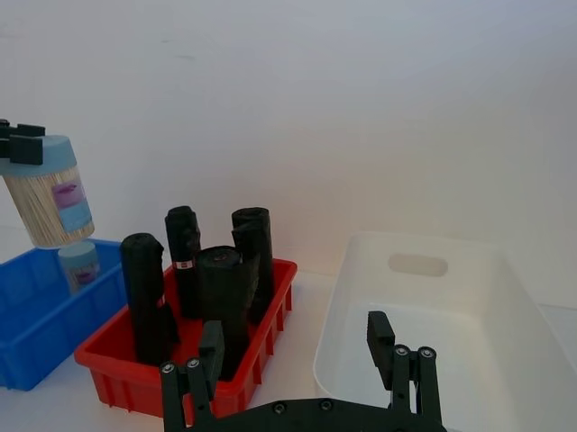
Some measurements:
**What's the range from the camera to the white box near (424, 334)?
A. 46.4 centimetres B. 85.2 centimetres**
A

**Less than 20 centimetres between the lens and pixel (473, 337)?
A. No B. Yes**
A

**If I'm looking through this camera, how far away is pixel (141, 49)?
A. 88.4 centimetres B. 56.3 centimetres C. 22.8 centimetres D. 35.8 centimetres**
B

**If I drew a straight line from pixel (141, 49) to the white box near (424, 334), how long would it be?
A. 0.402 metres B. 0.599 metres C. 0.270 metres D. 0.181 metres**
B

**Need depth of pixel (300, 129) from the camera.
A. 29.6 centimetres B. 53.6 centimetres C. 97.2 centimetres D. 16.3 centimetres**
B

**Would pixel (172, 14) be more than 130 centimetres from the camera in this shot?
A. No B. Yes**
A

